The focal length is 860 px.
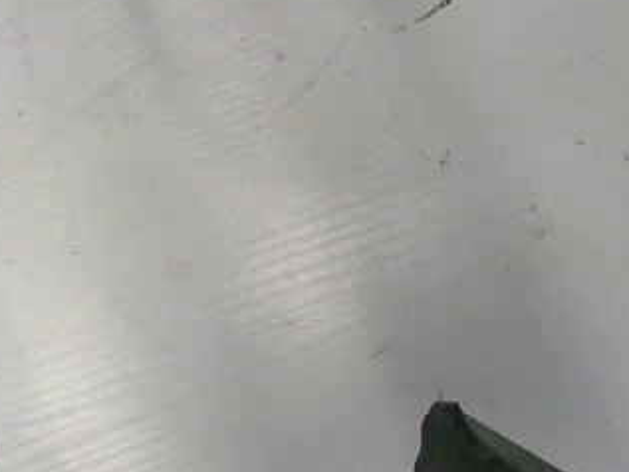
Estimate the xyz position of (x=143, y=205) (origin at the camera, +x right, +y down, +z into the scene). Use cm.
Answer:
(-6.7, -1.2, 33.1)

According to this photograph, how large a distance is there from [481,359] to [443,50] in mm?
114

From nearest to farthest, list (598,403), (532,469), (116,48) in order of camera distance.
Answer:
(532,469), (598,403), (116,48)

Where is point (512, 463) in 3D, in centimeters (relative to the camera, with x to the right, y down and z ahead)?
(2.6, 3.0, 11.5)

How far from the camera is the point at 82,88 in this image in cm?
33.7

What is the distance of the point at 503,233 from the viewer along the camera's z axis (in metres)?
0.322

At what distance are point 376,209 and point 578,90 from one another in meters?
0.082

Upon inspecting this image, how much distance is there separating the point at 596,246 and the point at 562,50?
71 mm

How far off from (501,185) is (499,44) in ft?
0.167

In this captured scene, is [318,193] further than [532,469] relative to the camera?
Yes

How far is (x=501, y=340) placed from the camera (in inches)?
12.52

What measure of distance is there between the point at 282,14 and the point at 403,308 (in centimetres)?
12.0

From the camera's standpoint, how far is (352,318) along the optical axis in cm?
32.2

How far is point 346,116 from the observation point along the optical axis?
1.080 feet

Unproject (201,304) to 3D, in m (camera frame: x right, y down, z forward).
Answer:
(-0.044, 0.026, 0.326)

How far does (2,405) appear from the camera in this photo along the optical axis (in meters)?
0.327

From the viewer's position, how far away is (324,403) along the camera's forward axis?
0.320m

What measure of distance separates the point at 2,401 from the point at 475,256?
191 mm

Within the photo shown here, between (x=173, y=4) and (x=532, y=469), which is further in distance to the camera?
(x=173, y=4)

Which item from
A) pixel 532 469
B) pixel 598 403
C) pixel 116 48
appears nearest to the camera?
pixel 532 469

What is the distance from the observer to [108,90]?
0.336 m

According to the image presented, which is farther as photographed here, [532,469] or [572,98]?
[572,98]

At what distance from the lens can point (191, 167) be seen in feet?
1.087
